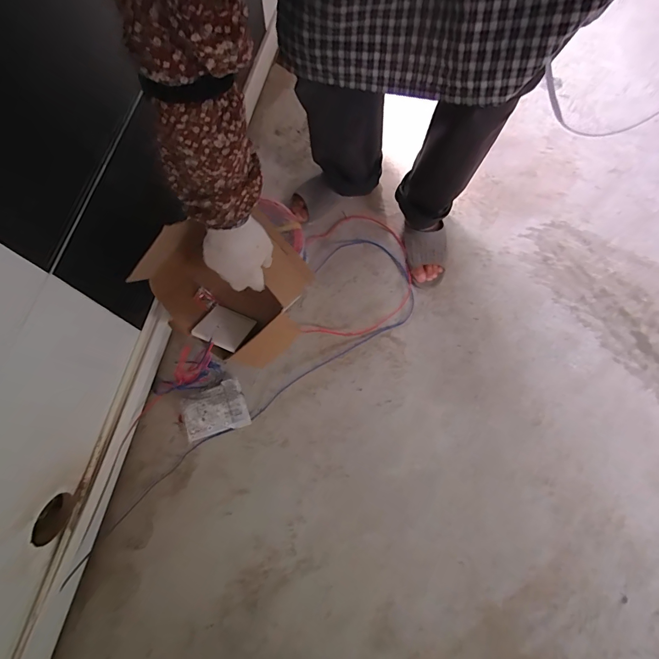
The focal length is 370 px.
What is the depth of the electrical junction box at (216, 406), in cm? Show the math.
Edge pixels: (181, 420), (245, 400)
Actual size ~ 13.1 cm
Size in the image = sqrt((245 - 181)**2 + (420 - 400)**2) = 67 px
Distance = focal length * actual size / size in the image = 370 * 13.1 / 67 = 72.3 cm
